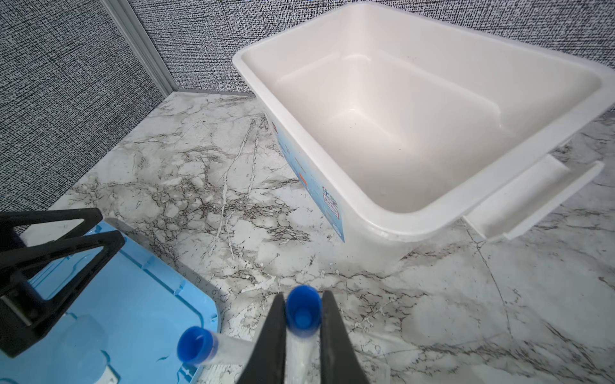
Q: If this photo were rotated 180 degrees, would the tube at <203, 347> end up to the right or left of the blue cap at <304, 304>? Format: JSON
A: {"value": "right"}
Q: If the image were flipped so that up becomes down, which side of the tube would the blue cap at <304, 304> be on, left or right? Format: JSON
A: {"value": "right"}
